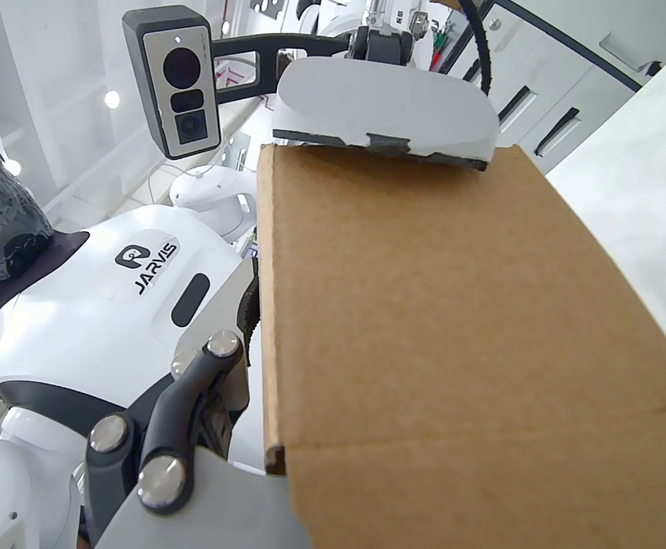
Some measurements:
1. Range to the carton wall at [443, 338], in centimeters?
6.8cm
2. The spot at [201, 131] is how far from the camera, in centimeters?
16.9cm
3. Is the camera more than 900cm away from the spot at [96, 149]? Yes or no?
no
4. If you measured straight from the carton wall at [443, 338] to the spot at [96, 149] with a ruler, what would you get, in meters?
5.721m
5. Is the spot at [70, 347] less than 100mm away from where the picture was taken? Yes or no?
no
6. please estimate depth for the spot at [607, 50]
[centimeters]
68.6cm
